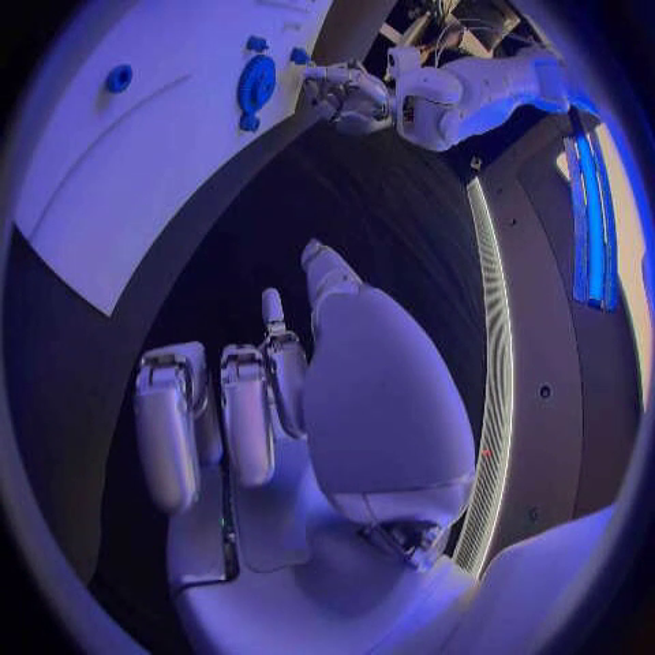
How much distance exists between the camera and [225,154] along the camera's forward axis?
18.0cm

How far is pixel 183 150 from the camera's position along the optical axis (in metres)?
0.115

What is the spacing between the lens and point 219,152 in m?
0.164

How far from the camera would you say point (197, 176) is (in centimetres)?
15.6

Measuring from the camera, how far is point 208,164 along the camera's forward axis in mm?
161

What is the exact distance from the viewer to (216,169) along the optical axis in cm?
18.2
